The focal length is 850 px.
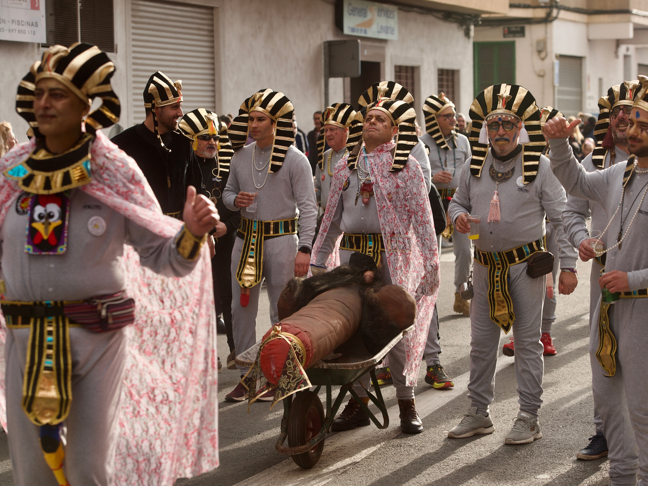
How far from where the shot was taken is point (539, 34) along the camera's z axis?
2897cm

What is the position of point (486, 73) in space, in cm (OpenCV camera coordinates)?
(575, -598, 2998)

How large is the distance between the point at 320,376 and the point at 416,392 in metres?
2.06

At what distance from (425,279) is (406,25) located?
16.1 metres

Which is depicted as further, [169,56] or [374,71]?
[374,71]

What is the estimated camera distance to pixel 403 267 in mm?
6042

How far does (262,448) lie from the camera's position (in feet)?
18.1

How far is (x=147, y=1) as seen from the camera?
14.4 m

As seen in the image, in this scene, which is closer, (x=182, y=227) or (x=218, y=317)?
(x=182, y=227)

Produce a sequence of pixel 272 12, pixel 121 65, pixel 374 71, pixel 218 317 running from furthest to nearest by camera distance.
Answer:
pixel 374 71 > pixel 272 12 > pixel 121 65 > pixel 218 317

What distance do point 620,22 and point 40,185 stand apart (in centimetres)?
3131

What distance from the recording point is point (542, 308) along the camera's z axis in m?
6.21

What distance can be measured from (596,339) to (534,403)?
122 centimetres

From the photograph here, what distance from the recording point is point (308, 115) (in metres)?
18.2

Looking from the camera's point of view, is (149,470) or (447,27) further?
(447,27)

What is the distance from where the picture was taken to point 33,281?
132 inches

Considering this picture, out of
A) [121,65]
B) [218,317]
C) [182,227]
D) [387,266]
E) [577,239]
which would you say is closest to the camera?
[182,227]

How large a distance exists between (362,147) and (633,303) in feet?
8.66

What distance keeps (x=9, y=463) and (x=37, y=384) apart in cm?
224

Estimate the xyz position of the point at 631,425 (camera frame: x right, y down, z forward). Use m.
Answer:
(1.61, 0.96, 4.46)

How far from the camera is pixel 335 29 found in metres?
18.8

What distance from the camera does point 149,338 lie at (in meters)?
3.82

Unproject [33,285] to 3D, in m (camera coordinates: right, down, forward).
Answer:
(-1.15, 0.17, 3.35)
